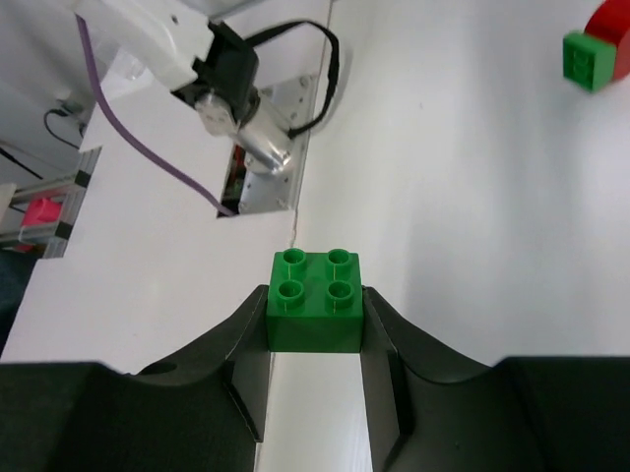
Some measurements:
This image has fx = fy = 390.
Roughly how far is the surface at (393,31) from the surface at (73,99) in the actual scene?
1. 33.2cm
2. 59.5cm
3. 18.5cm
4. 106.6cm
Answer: 4. 106.6cm
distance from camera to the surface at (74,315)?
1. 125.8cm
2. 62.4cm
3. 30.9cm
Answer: 2. 62.4cm
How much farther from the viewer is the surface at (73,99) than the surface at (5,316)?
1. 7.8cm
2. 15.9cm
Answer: 2. 15.9cm
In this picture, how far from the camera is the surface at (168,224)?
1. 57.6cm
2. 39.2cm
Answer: 1. 57.6cm
